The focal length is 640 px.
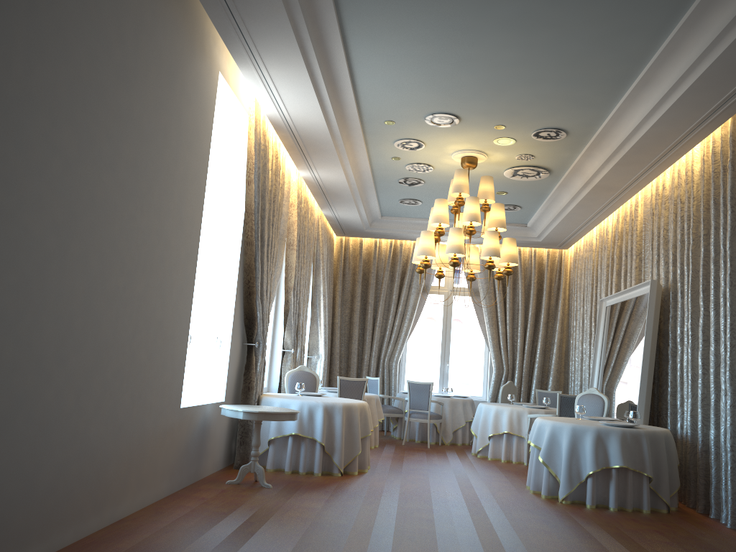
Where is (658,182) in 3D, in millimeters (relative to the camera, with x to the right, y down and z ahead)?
(3967, -1283, 8718)

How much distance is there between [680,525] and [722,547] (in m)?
0.78

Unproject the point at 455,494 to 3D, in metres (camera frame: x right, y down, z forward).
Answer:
(0.93, 2.32, 6.76)

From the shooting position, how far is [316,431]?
739cm

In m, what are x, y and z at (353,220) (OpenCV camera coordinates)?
(-0.27, -1.08, 12.30)

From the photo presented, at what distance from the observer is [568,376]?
13.2 metres

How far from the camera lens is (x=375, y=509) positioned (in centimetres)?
575

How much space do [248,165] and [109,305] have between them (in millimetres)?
3418

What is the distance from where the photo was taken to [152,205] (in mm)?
4980

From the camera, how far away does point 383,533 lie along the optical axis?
4935mm

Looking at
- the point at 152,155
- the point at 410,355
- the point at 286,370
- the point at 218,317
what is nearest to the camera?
the point at 152,155

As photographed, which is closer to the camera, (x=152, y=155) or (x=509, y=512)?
(x=152, y=155)

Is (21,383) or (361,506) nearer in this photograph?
(21,383)

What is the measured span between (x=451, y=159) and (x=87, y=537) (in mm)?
6747

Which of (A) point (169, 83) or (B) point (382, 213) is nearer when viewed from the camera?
(A) point (169, 83)

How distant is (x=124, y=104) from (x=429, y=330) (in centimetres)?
1657

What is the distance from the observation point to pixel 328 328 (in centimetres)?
1311

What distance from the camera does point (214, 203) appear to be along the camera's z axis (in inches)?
298

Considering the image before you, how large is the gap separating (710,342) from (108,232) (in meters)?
6.07

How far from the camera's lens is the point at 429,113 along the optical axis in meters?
7.63

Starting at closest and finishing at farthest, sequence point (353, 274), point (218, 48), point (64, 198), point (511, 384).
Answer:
point (64, 198)
point (218, 48)
point (511, 384)
point (353, 274)

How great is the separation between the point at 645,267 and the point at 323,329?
5877 mm

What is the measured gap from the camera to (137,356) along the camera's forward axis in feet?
16.0
